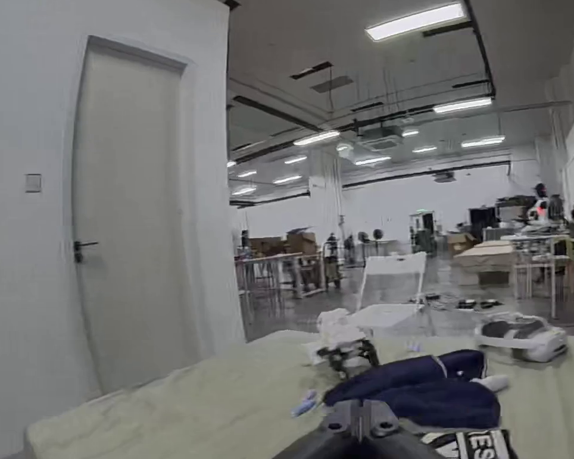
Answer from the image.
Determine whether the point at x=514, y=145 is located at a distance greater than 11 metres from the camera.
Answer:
no
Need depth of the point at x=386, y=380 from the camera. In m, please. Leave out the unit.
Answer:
0.66
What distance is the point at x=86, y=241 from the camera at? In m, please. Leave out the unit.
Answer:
1.80
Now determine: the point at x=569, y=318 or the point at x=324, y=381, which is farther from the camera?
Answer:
point at x=569, y=318
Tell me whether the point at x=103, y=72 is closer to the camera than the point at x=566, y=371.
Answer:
no
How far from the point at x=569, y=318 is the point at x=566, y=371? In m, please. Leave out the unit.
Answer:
2.36
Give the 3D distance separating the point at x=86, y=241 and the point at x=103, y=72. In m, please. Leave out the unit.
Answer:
1.07
